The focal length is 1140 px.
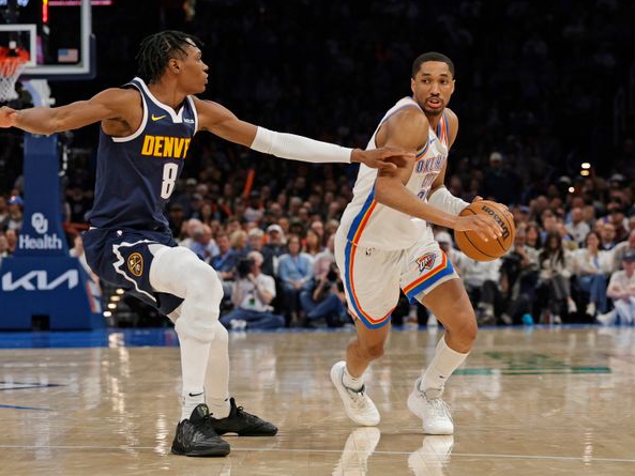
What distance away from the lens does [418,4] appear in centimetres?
2351

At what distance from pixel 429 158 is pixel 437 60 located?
502mm

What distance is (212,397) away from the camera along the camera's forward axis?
18.0 feet

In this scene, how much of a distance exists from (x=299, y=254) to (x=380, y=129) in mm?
9224

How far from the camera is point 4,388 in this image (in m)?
7.53

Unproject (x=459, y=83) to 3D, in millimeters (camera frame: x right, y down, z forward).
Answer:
(2782, -3012, 22362)

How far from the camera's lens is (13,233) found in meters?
14.9

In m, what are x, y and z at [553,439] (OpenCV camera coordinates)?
(1.08, 0.92, 5.25)

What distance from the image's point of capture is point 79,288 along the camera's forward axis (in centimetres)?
1367

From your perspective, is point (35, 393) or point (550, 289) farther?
point (550, 289)

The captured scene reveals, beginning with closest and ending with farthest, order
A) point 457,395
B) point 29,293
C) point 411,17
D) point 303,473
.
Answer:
point 303,473, point 457,395, point 29,293, point 411,17

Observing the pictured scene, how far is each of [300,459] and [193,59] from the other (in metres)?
1.94

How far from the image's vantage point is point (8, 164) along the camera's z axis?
1975 centimetres

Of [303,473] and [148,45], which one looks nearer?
[303,473]

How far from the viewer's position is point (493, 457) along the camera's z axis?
188 inches

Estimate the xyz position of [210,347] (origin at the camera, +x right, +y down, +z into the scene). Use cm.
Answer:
(-50, 51, 530)

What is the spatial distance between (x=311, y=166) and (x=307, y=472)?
1554 cm

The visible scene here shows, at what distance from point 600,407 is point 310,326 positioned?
8584mm

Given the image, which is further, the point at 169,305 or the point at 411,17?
the point at 411,17

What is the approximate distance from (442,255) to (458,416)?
0.89m

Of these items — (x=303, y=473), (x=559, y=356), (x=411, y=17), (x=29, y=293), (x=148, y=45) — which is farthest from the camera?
(x=411, y=17)

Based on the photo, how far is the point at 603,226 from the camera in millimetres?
15367

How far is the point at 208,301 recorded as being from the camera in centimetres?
497
